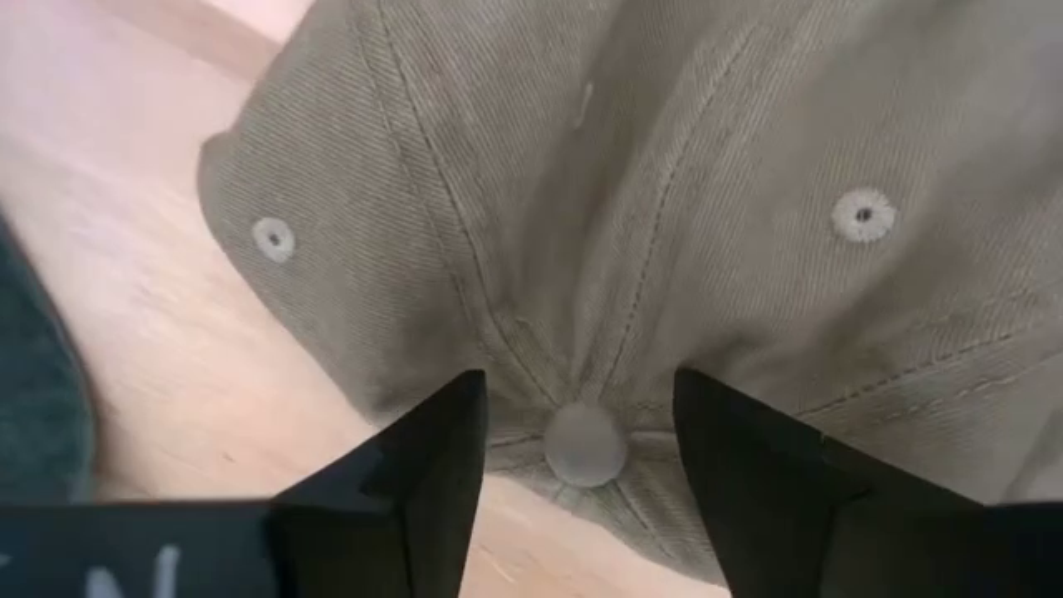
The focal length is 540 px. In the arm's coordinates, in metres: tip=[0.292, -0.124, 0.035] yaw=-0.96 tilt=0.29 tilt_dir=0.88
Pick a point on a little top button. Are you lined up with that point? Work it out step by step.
Little top button: at (582, 444)
Spot straight below the gripper: (585, 394)
Error right in the image ≈ 0.000 m
Error up in the image ≈ -0.011 m
Image right, in the arm's axes = (cos(yaw), sin(yaw)) = (cos(-0.96), sin(-0.96)) = (0.574, -0.819)
Image up, in the arm's axes = (-sin(yaw), cos(yaw)) = (0.819, 0.574)
Move = error right × image right + error up × image up = 0.000 × (0.574, -0.819) + (-0.011) × (0.819, 0.574) = (-0.009, -0.006) m
Goal = tip + move = (0.292, -0.124) + (-0.009, -0.006) = (0.283, -0.130) m
Distance to move = √((-0.009)² + (-0.006)²) = 0.011 m
Lined up (within 0.02 m)? 0.011 < 0.02, so yes
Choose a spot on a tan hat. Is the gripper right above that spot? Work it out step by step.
Tan hat: at (698, 218)
Spot straight below the gripper: (585, 394)
Error right in the image ≈ 0.020 m
Error up in the image ≈ 0.035 m
Image right, in the arm's axes = (cos(yaw), sin(yaw)) = (cos(-0.96), sin(-0.96)) = (0.574, -0.819)
Image up, in the arm's axes = (-sin(yaw), cos(yaw)) = (0.819, 0.574)
Move = error right × image right + error up × image up = 0.020 × (0.574, -0.819) + 0.035 × (0.819, 0.574) = (0.040, 0.004) m
Goal = tip + move = (0.292, -0.124) + (0.040, 0.004) = (0.332, -0.120) m
Distance to move = √(0.040² + 0.004²) = 0.040 m
Lined up (within 0.02 m)? 0.040 ≥ 0.02, so no
